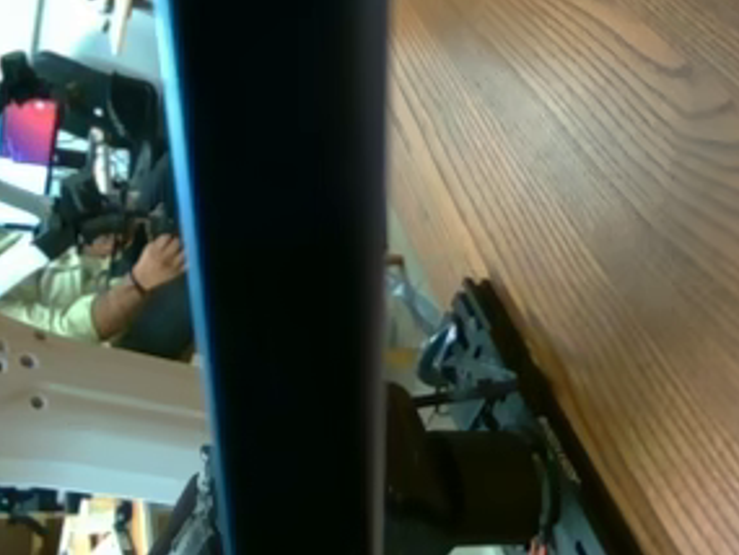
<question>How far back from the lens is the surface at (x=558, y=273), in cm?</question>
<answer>53.7 cm from the camera.</answer>
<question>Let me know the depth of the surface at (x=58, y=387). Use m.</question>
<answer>That's 0.329 m.</answer>
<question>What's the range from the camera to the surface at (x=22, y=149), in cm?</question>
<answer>The camera is 286.6 cm from the surface at (x=22, y=149).</answer>
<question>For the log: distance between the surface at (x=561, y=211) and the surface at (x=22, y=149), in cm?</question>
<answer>They're about 272.3 cm apart.</answer>
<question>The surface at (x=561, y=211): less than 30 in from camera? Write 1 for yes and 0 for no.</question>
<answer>1</answer>
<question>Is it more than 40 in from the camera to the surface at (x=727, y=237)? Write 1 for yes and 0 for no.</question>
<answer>0</answer>
